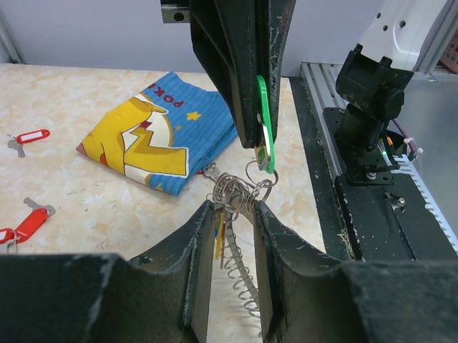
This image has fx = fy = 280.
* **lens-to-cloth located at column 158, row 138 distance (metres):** 0.434
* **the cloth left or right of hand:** left
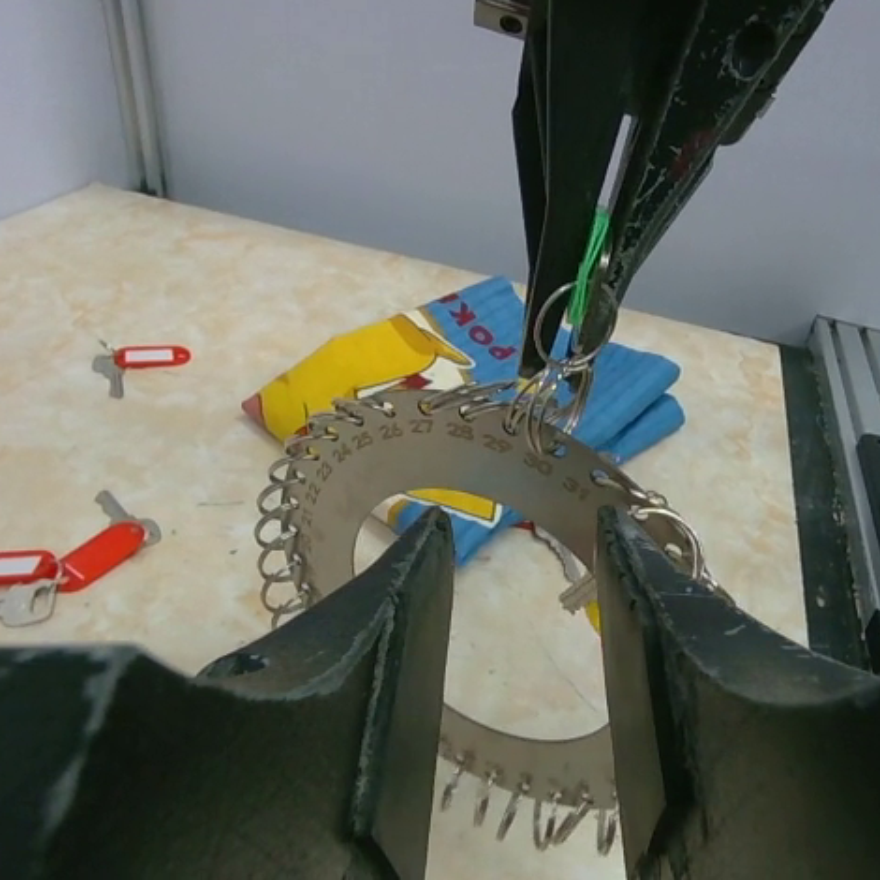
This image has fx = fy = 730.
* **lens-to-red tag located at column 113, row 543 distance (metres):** 0.368
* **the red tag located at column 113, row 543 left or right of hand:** left
